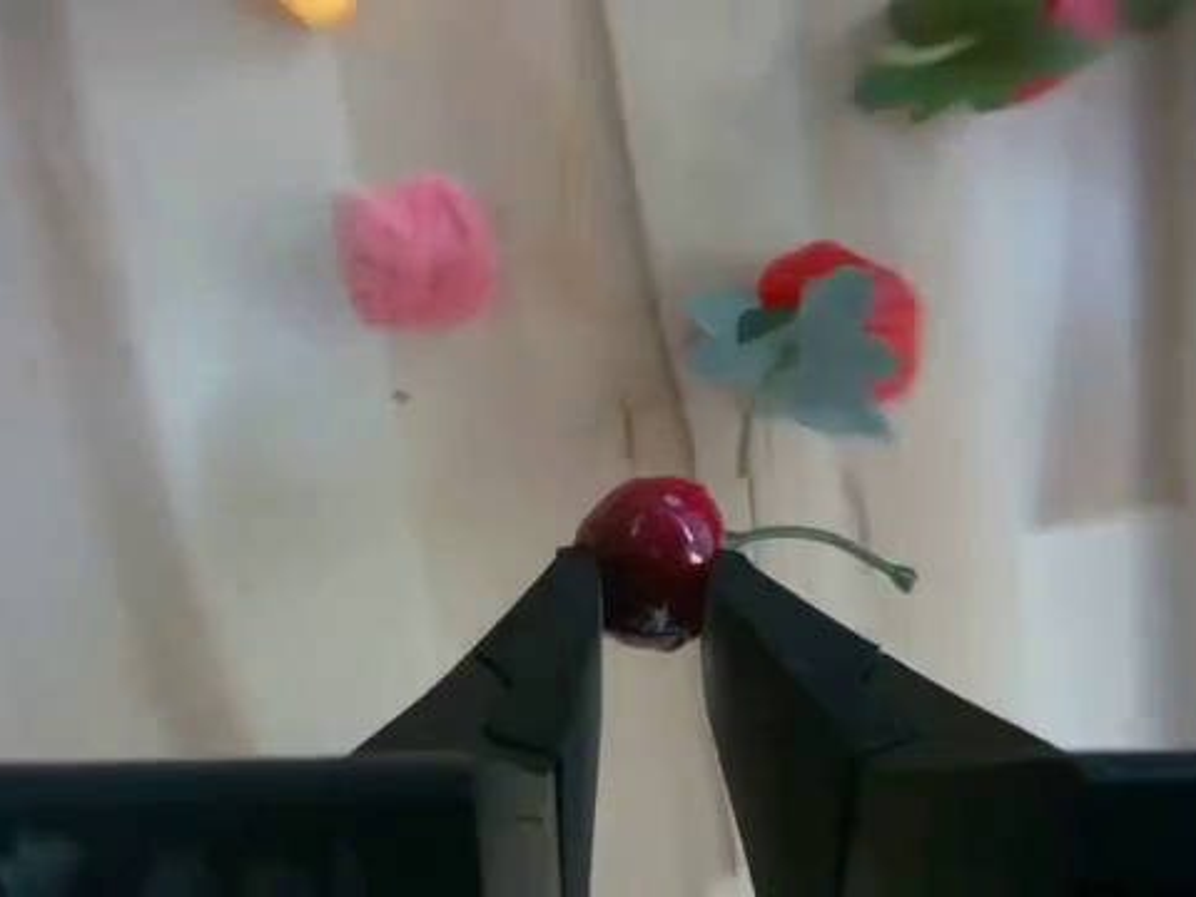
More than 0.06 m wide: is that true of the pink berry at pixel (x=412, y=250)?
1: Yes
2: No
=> 2
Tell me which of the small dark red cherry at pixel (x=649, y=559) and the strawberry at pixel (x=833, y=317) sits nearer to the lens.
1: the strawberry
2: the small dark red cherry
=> 2
